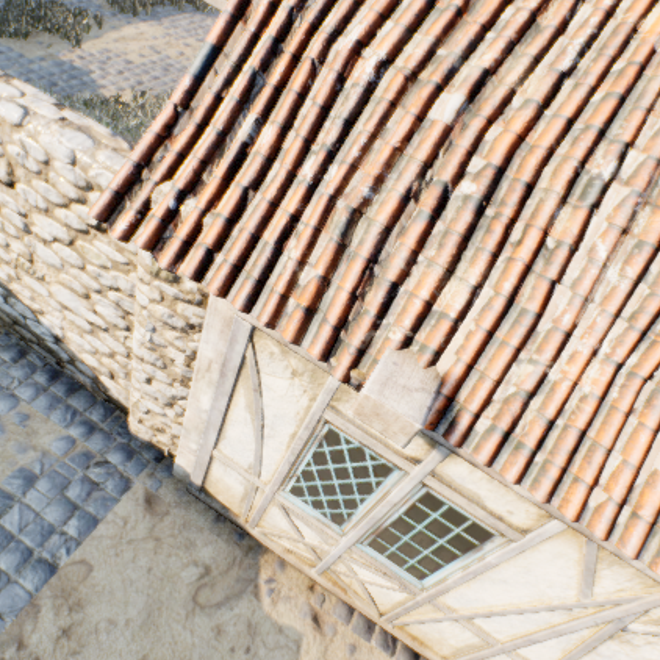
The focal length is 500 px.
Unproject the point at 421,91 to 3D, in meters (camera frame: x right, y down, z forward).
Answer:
(0.55, -1.44, 3.01)

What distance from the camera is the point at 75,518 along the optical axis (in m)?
4.71

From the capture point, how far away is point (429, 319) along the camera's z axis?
3020 mm

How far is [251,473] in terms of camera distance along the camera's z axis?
442 centimetres

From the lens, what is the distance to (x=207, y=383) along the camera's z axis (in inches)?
155

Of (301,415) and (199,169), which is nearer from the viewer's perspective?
(199,169)

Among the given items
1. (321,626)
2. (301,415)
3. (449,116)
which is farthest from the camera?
(321,626)

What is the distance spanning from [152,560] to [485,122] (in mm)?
4618

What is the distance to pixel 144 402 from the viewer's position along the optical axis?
15.8ft

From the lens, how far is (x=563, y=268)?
2910mm

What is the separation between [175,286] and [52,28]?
988 cm

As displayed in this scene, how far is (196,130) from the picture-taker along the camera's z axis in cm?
314

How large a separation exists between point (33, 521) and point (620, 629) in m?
4.81

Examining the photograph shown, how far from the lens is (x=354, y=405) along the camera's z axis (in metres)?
2.83

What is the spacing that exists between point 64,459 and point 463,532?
3916 millimetres

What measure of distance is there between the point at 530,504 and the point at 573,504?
285 mm

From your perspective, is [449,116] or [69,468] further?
[69,468]

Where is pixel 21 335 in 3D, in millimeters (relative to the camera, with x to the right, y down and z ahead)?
(-3520, 61, 5601)

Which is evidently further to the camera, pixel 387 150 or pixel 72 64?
pixel 72 64

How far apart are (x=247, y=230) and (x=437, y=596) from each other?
10.9 ft

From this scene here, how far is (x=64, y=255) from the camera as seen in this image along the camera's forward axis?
4228mm

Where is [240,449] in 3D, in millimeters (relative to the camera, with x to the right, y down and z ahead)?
(-774, 1020, 4264)

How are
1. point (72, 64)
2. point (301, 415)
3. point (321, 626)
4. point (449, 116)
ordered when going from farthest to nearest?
point (72, 64), point (321, 626), point (301, 415), point (449, 116)
